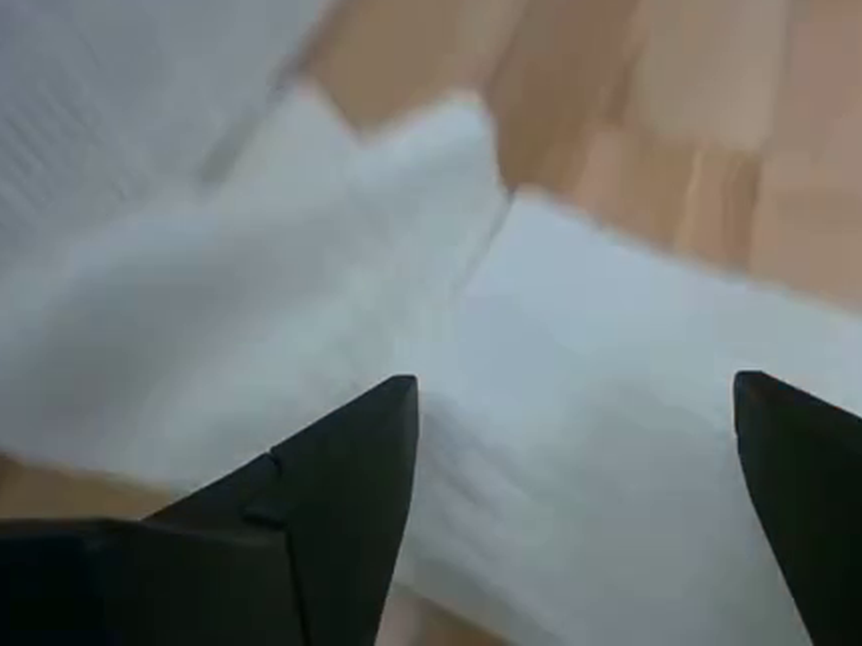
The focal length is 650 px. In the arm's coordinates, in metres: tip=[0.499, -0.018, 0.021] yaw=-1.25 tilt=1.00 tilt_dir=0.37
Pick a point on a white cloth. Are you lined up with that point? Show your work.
White cloth: at (543, 387)
Going straight down, the gripper lands at: (587, 459)
Offset right in the picture: about -0.009 m
Offset up in the picture: about 0.015 m
Picture right, in the arm's axes = (cos(yaw), sin(yaw)) = (cos(-1.25), sin(-1.25)) = (0.315, -0.949)
Picture up, in the arm's axes = (-sin(yaw), cos(yaw)) = (0.949, 0.315)
Move = offset right * picture right + offset up * picture up = -0.009 * (0.315, -0.949) + 0.015 * (0.949, 0.315) = (0.011, 0.013) m
New position = tip + move = (0.499, -0.018) + (0.011, 0.013) = (0.510, -0.005) m
Distance to move = sqrt(0.011^2 + 0.013^2) = 0.017 m
Lined up (within 0.02 m)? 0.017 < 0.02, so yes
